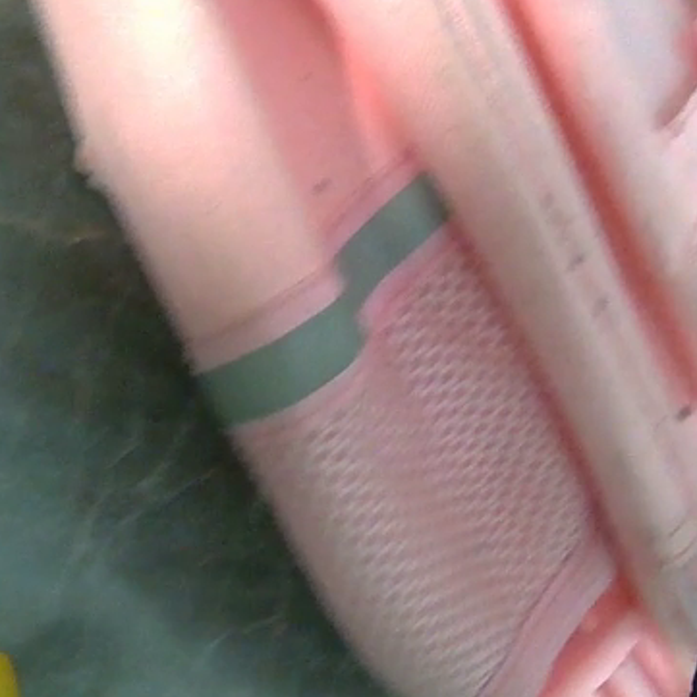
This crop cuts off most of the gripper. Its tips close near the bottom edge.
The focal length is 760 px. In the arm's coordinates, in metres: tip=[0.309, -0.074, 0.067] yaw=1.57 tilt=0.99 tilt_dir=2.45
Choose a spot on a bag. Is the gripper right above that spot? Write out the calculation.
Bag: pixel (557, 277)
Spot straight below the gripper: (127, 664)
Error right in the picture ~ 0.035 m
Error up in the picture ~ 0.061 m
Picture right, in the arm's axes = (cos(yaw), sin(yaw)) = (cos(1.57), sin(1.57)) = (0.001, 1.000)
Picture up, in the arm's axes = (-sin(yaw), cos(yaw)) = (-1.000, 0.001)
Move = error right * picture right + error up * picture up = 0.035 * (0.001, 1.000) + 0.061 * (-1.000, 0.001) = (-0.061, 0.035) m
Target = tip + move = (0.309, -0.074) + (-0.061, 0.035) = (0.248, -0.039) m
Distance to move = sqrt((-0.061)**2 + 0.035**2) = 0.070 m
Lined up (within 0.02 m)? 0.070 >= 0.02, so no
